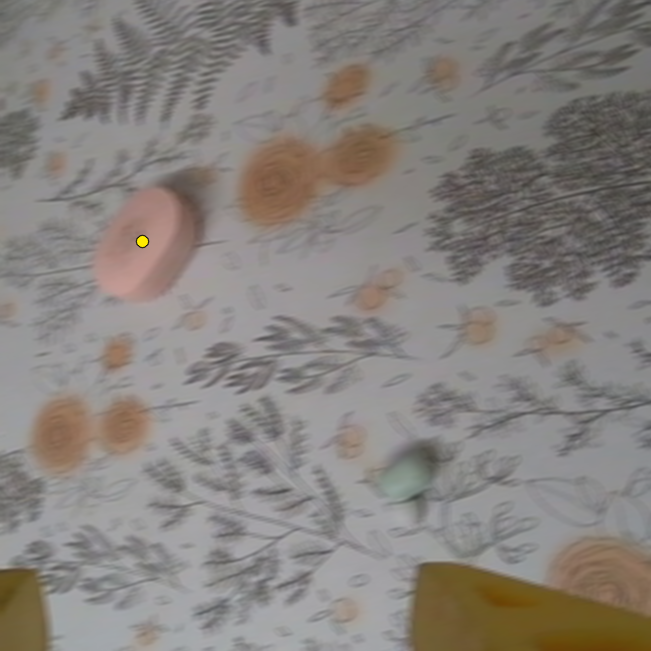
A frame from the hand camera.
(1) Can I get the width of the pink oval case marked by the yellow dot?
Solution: around 59 millimetres
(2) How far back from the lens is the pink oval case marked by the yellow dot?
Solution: around 353 millimetres
